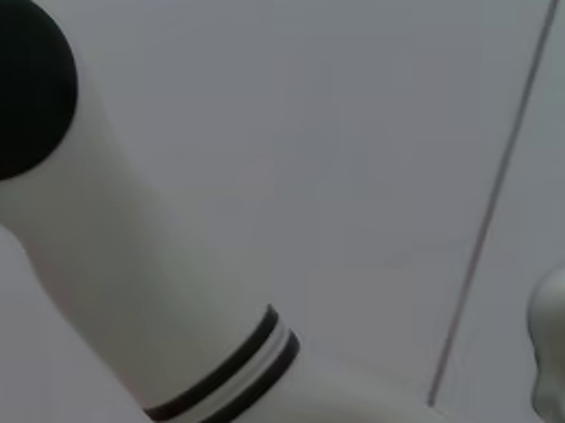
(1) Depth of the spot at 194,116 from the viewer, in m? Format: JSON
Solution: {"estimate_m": 0.733}
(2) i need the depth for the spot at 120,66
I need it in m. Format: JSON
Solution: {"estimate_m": 0.732}
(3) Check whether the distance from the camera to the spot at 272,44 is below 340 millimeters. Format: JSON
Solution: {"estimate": false}
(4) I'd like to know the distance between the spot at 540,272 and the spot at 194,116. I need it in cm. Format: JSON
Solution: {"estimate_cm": 20.8}
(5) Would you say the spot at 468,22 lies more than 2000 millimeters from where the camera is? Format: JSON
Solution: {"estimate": false}
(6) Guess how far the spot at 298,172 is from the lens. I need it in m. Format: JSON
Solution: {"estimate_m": 0.734}
